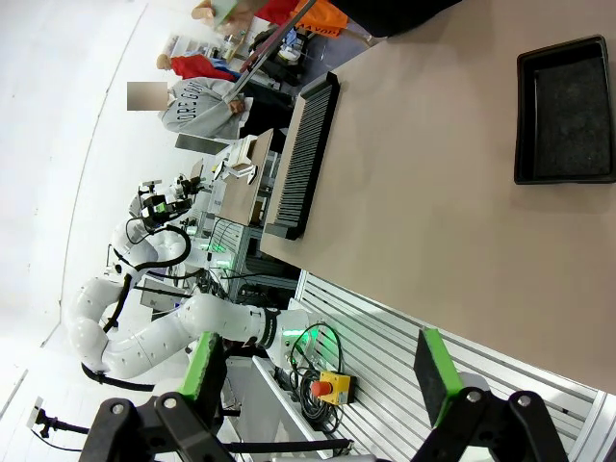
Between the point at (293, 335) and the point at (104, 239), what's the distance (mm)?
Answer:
4486 mm
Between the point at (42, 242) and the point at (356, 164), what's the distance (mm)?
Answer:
5098 mm
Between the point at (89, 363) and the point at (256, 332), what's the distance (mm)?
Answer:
493 mm
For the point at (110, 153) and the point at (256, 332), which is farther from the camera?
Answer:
The point at (110, 153)
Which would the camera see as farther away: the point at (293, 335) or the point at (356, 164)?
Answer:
The point at (293, 335)
